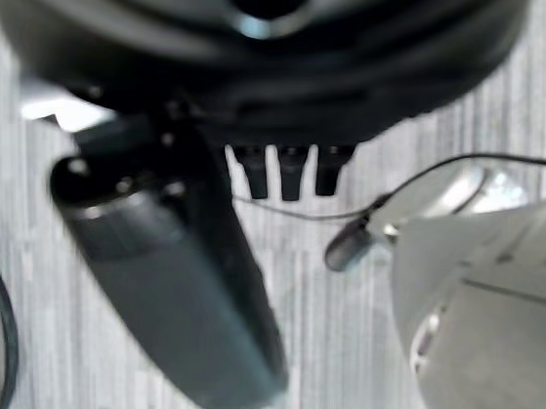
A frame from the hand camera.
closer one (the spot at pixel (494,393), the spot at pixel (49,241)) ... the spot at pixel (494,393)
camera-to-spot at pixel (391,184) distance ... 61.9 centimeters
d(the spot at pixel (22,265), the spot at pixel (391,184)) ... 89.4 centimeters
camera range to the spot at pixel (22,265) ... 73.9 centimeters
farther of the spot at pixel (326,205) and the spot at pixel (214,243) ... the spot at pixel (326,205)
camera depth of the spot at pixel (508,89) ... 59.4 centimeters
